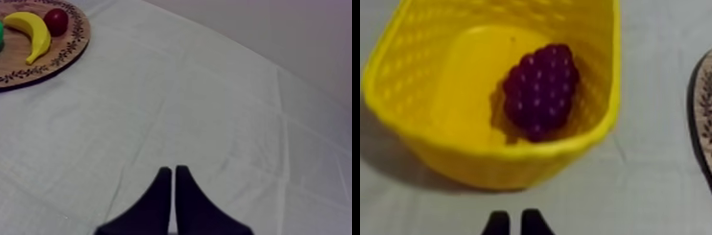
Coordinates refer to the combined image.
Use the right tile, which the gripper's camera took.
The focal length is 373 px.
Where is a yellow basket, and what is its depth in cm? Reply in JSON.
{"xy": [472, 156], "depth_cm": 23.8}
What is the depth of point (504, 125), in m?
0.358
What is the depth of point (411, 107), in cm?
32.8
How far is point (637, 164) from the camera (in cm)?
35.3
